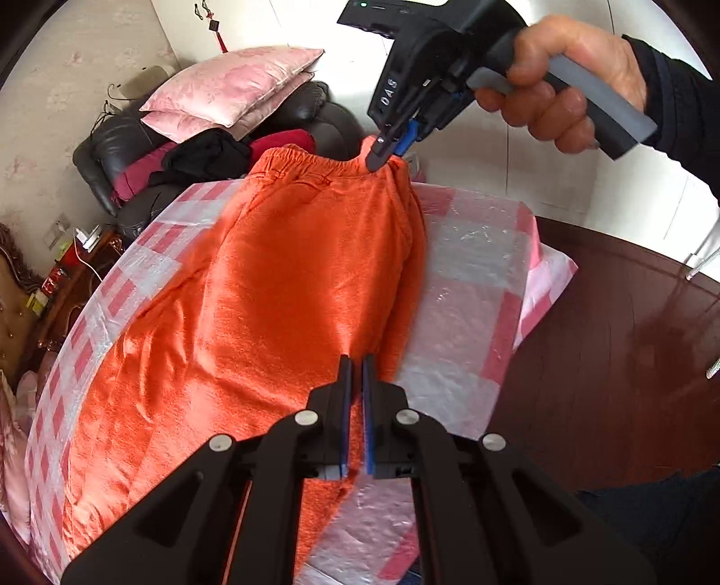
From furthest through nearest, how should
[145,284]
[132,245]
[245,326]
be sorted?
[132,245] → [145,284] → [245,326]

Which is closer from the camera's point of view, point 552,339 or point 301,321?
point 301,321

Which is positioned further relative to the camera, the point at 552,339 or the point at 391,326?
the point at 552,339

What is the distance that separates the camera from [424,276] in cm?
15.2

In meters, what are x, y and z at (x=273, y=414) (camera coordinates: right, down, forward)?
(-0.038, 0.052, 0.109)

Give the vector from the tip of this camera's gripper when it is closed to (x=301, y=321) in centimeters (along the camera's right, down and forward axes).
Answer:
(-2.8, -2.2, 0.2)

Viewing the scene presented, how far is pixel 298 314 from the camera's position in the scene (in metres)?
0.14

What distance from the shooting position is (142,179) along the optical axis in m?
0.62

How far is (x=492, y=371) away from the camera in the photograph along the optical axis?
0.370 ft

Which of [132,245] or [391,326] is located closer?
[391,326]

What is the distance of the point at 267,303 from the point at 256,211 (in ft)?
0.23

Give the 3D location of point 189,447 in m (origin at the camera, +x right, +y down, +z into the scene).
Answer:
(-0.084, 0.075, 0.102)

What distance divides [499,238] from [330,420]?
0.15 meters

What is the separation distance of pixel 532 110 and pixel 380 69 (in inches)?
34.02

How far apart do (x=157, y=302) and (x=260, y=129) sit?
2.834 feet

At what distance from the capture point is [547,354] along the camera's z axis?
0.62m

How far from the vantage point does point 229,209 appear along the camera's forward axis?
0.20 metres

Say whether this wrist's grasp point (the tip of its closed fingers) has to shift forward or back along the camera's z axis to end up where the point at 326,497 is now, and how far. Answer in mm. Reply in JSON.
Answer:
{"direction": "back", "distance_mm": 41}

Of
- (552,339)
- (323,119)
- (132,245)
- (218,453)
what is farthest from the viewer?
(323,119)

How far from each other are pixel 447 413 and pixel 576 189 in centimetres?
105.8

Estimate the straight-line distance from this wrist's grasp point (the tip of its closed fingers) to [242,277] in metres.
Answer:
0.08

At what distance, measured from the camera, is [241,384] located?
11.7 centimetres

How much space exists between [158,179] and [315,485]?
81.7 centimetres

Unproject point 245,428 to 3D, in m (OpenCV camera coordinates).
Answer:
(-0.051, 0.059, 0.105)

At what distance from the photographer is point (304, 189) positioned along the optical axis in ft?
0.60

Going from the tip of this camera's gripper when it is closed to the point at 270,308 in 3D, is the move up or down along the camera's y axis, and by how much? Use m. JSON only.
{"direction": "up", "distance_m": 0.029}

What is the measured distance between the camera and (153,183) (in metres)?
0.57
